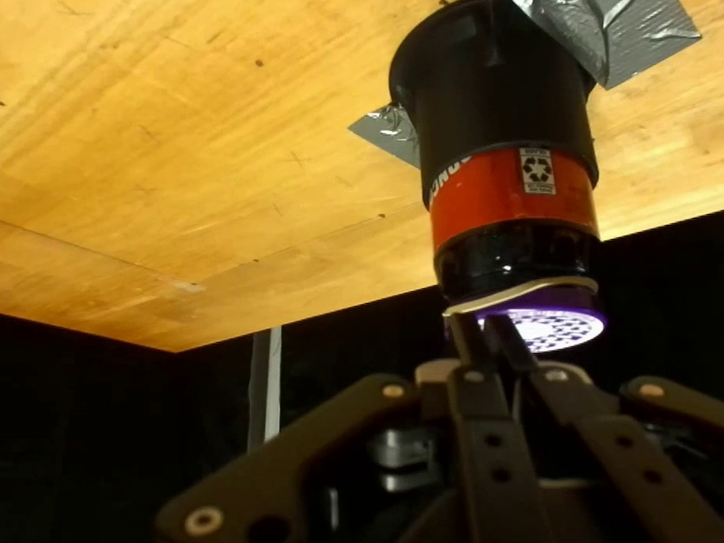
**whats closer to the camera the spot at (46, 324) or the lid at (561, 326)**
The nearer one is the lid at (561, 326).

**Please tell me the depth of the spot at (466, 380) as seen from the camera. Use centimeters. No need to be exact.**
I'd estimate 13 centimeters.

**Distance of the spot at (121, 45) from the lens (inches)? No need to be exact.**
Somewhere near 11 inches.

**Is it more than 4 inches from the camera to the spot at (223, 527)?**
no

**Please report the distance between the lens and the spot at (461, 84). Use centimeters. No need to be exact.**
It's roughly 25 centimeters from the lens.

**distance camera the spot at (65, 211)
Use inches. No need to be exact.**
Estimated at 17 inches.

